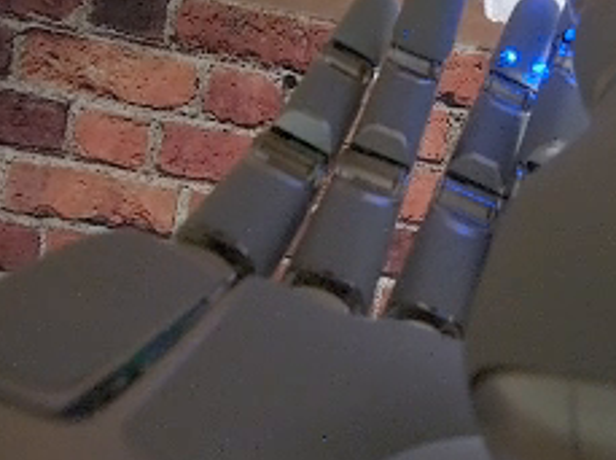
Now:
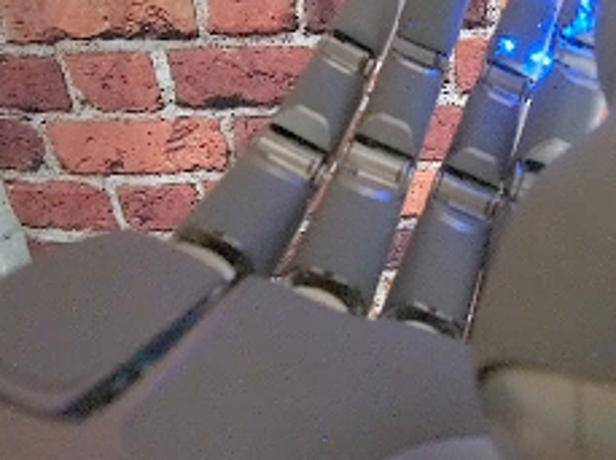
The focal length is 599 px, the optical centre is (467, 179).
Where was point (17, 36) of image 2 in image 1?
[11, 205]
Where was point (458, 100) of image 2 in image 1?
hidden
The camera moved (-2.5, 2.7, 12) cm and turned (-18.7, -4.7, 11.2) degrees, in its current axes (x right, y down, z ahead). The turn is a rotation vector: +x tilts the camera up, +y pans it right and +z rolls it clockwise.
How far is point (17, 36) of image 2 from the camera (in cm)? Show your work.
In image 1: (11, 205)
Lens distortion: small, but non-square pixels can throw off triangulation
Estimated depth: about 60.9 cm
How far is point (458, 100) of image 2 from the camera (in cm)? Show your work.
In image 1: hidden, so can't triangulate
Estimated depth: about 65.6 cm
